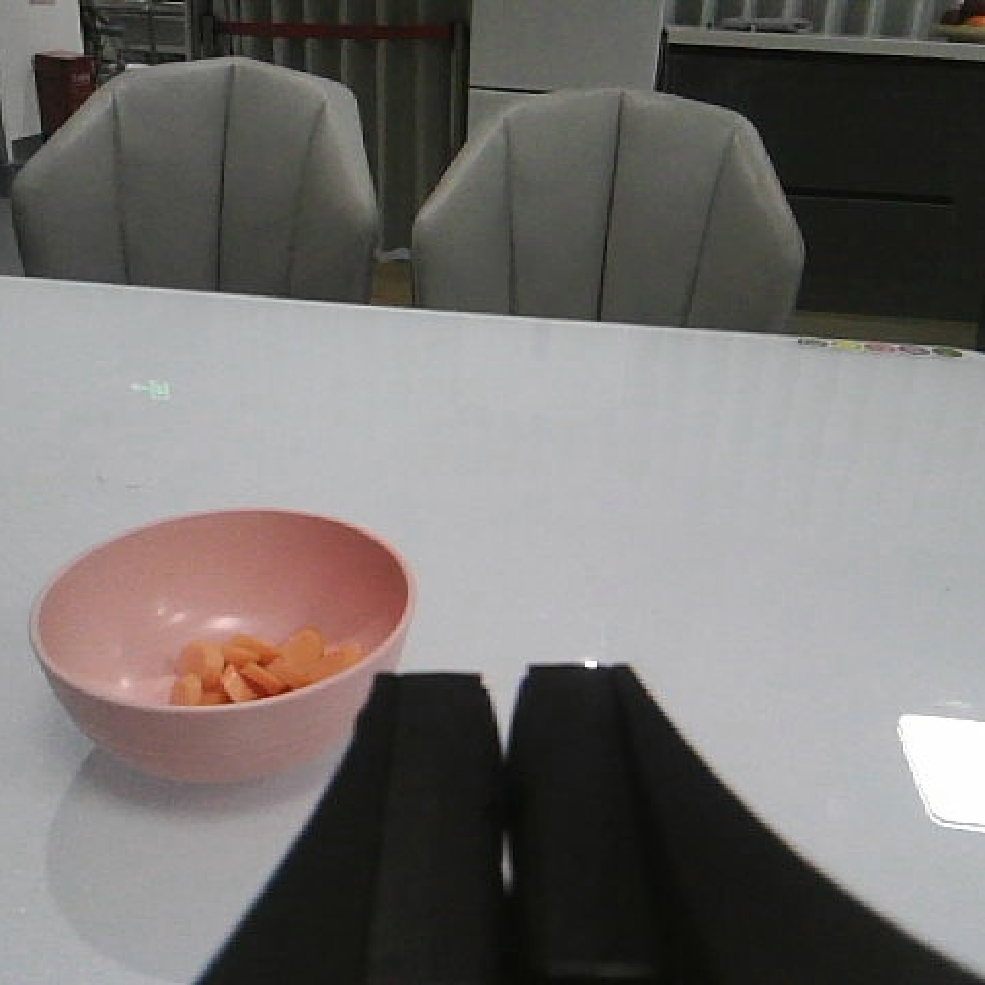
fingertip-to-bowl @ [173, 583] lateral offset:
0.131 meters to the left
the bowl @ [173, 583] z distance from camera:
0.414 meters
